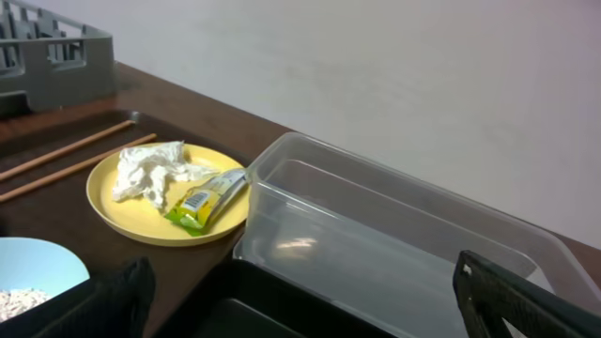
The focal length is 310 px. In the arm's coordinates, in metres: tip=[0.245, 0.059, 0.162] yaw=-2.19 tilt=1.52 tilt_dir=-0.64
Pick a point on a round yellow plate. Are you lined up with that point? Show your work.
Round yellow plate: at (132, 217)
Going straight down, the gripper lands: below the picture
Gap right in the picture ≈ -0.139 m
Gap up in the picture ≈ 0.186 m
Picture right, in the arm's axes = (cos(yaw), sin(yaw)) = (cos(-2.19), sin(-2.19)) = (-0.580, -0.814)
Picture up, in the arm's axes = (-sin(yaw), cos(yaw)) = (0.814, -0.580)
Move = gap right × picture right + gap up × picture up = -0.139 × (-0.580, -0.814) + 0.186 × (0.814, -0.580) = (0.232, 0.005) m
Goal = tip + move = (0.245, 0.059) + (0.232, 0.005) = (0.477, 0.064) m
Length of the move = √(0.232² + 0.005²) = 0.232 m
Lined up (within 0.02 m)? 0.232 ≥ 0.02, so no
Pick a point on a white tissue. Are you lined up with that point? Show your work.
White tissue: at (151, 164)
Going straight down, the gripper lands: below the picture
Gap right in the picture ≈ -0.147 m
Gap up in the picture ≈ 0.253 m
Picture right, in the arm's axes = (cos(yaw), sin(yaw)) = (cos(-2.19), sin(-2.19)) = (-0.580, -0.814)
Picture up, in the arm's axes = (-sin(yaw), cos(yaw)) = (0.814, -0.580)
Move = gap right × picture right + gap up × picture up = -0.147 × (-0.580, -0.814) + 0.253 × (0.814, -0.580) = (0.291, -0.027) m
Goal = tip + move = (0.245, 0.059) + (0.291, -0.027) = (0.536, 0.032) m
Length of the move = √(0.291² + (-0.027)²) = 0.292 m
Lined up (within 0.02 m)? 0.292 ≥ 0.02, so no
